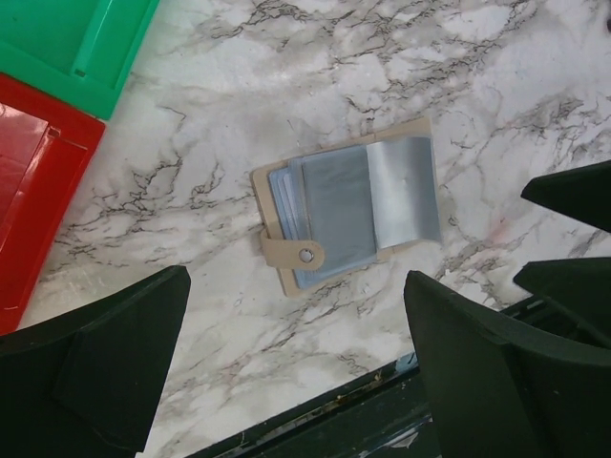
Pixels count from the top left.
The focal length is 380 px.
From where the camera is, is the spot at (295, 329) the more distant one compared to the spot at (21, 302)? Yep.
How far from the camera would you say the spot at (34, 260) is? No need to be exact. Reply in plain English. Seen from the camera, the spot at (34, 260) lies at a depth of 19cm.
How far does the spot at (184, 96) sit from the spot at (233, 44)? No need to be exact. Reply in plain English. The distance separating the spot at (233, 44) and the spot at (184, 96) is roughly 5cm.
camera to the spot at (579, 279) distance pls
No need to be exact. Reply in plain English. In camera coordinates, the spot at (579, 279) has a depth of 16cm.
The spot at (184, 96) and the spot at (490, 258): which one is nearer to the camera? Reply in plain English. Looking at the spot at (184, 96) and the spot at (490, 258), what sits nearer the lens is the spot at (184, 96).
